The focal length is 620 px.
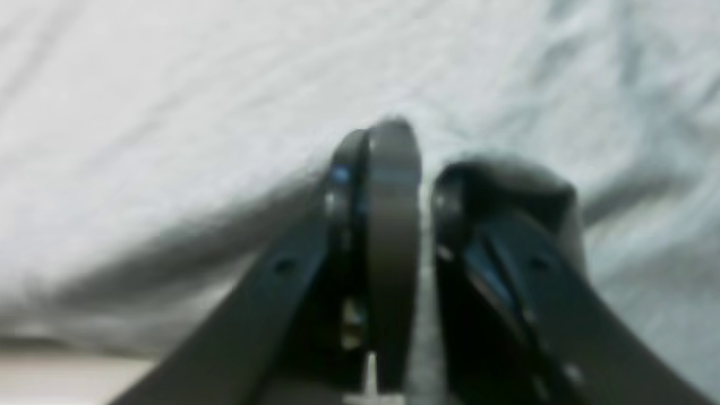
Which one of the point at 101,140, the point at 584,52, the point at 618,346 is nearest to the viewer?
the point at 618,346

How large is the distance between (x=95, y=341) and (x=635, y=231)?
0.223 m

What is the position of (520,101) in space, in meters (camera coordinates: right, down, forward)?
(0.062, -0.039, 0.233)

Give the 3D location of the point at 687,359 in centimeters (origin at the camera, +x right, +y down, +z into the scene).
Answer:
(9.9, 4.8, 17.5)

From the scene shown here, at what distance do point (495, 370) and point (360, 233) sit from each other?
28mm

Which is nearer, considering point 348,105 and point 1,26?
point 348,105

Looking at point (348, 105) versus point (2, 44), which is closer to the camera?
point (348, 105)

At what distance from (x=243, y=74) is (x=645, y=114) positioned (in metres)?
0.183

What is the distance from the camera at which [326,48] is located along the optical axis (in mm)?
288

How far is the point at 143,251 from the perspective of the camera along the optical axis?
27.1 cm

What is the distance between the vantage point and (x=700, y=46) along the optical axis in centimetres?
20.9

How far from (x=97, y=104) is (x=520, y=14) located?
0.219 meters

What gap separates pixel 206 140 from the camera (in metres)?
0.295

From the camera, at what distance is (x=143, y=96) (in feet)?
1.069

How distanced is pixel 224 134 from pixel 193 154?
1.7 cm

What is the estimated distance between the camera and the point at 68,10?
382 mm

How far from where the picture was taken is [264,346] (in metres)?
0.071

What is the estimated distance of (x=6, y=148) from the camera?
0.358 m

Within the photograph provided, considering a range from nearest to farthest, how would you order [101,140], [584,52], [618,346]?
[618,346], [584,52], [101,140]

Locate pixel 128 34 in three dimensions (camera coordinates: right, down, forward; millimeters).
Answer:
(-119, -88, 349)

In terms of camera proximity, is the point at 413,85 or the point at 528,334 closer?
the point at 528,334

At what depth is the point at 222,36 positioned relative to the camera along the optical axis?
31.8cm

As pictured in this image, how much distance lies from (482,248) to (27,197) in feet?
1.002
